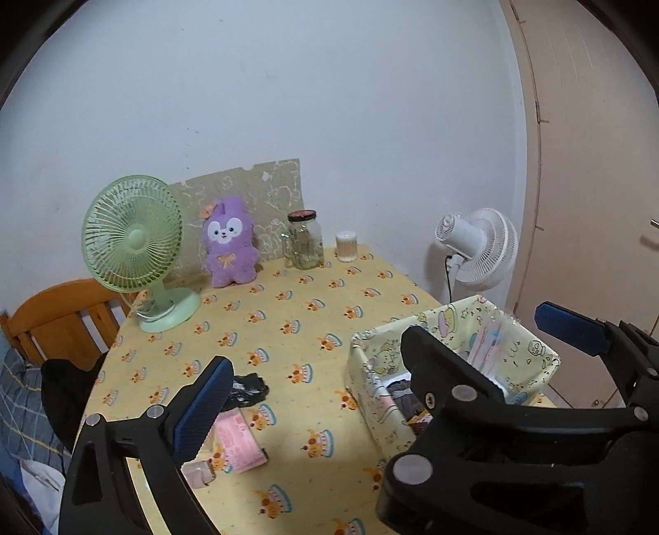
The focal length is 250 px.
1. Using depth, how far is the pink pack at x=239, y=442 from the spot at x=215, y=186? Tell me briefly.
59.3cm
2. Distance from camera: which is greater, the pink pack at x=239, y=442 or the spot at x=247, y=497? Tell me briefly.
Farther: the pink pack at x=239, y=442
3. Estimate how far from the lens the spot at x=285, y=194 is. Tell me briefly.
The depth is 65.1cm.
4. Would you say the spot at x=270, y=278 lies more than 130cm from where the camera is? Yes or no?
no
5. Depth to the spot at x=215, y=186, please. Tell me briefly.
About 57.8cm.
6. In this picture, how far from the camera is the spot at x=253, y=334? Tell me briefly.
I'd say 42.8cm.
